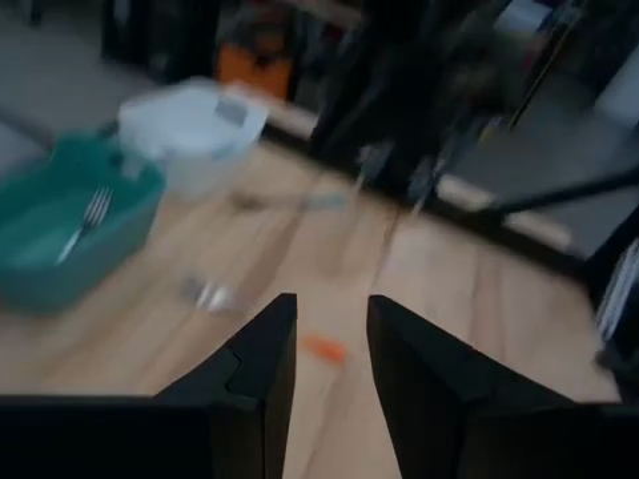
Prompt: How far away does the spot at pixel (583, 100) sit from the point where this was shot?
A: 507 cm B: 351 cm
Response: A

Prompt: What distance is the spot at pixel (561, 286) from the camera at?
A: 30 cm B: 109 cm C: 47 cm D: 71 cm
Response: D

Prompt: The spot at pixel (124, 88) vs the spot at pixel (443, 186): is the first one farther from the camera?
A: Yes B: No
Response: A

